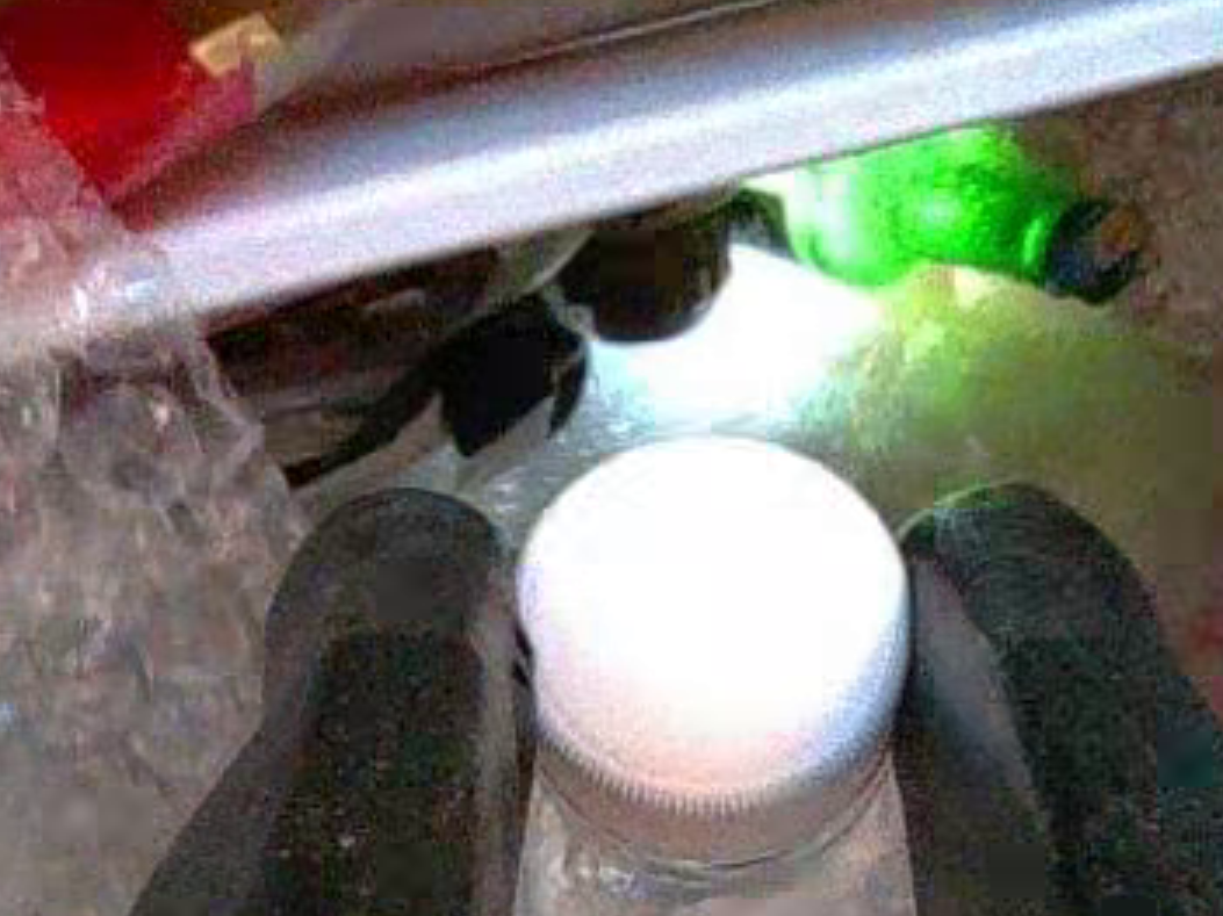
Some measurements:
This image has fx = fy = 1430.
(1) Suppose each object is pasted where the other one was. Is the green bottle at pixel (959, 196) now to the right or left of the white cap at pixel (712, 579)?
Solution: left
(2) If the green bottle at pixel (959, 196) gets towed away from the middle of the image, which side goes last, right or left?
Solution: left
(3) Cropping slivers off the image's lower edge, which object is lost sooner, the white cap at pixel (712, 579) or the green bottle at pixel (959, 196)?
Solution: the white cap
